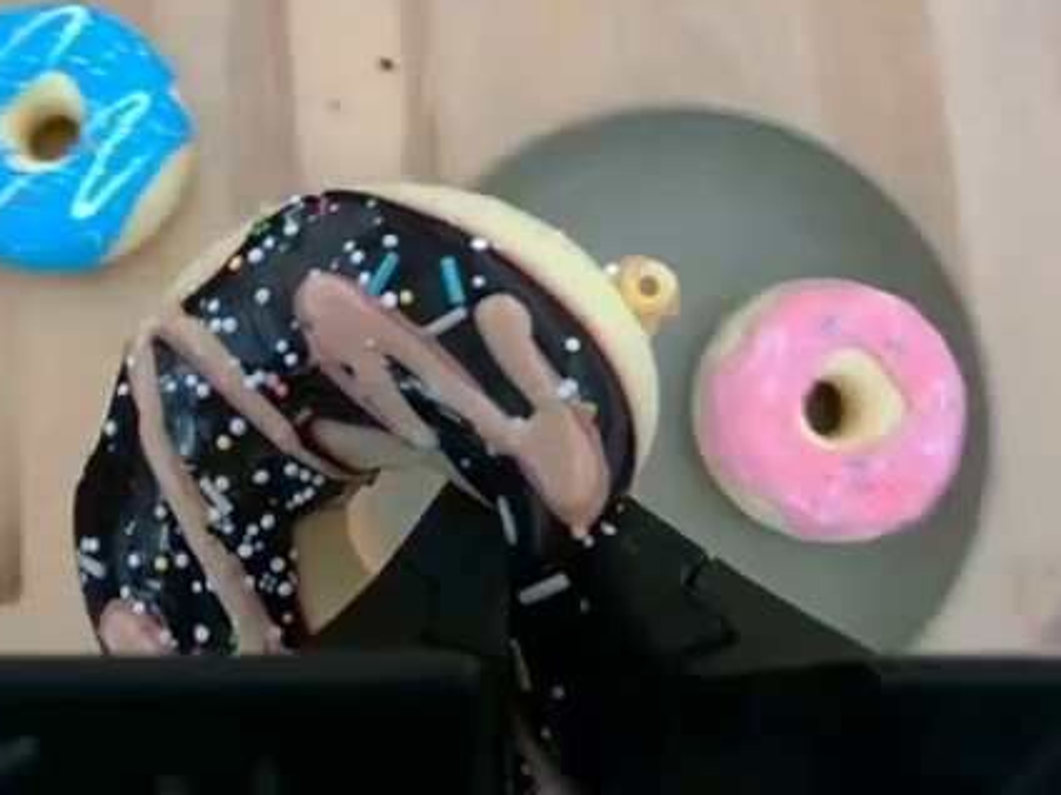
Along the image's horizontal, which way should someone push the pink donut located at (832, 408) to move it toward the blue-sprinkled donut located at (43, 73), left or right? Return JSON.

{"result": "left"}

Were the wrist camera rolled upside down about its lens axis, would the blue-sprinkled donut located at (43, 73) show up to the left or right of the pink donut located at (832, 408)? Return JSON.

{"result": "right"}

